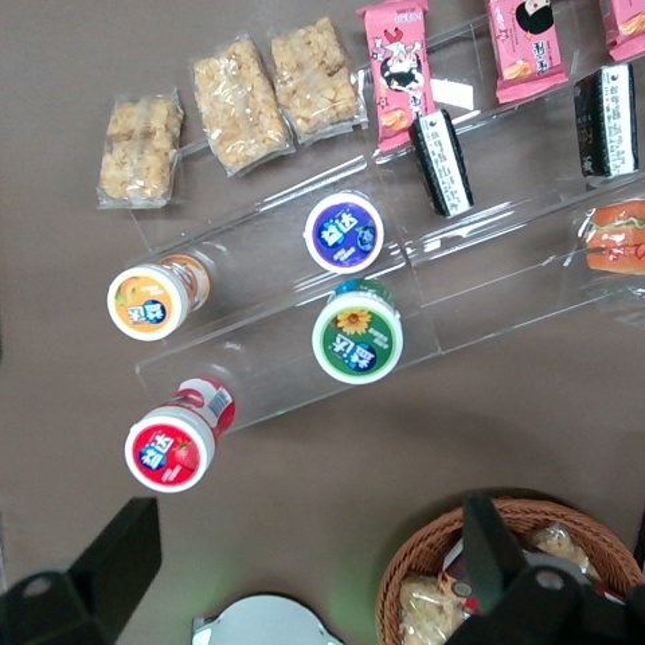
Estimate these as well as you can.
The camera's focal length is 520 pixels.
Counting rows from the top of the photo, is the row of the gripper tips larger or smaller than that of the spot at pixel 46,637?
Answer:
smaller
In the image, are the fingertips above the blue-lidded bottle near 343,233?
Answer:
no
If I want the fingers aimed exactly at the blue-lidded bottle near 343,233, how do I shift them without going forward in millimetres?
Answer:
right 5 and up 89
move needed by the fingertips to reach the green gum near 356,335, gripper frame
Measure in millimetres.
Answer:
right 14, up 26 and forward 160
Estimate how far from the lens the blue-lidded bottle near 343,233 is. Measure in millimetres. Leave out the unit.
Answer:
358
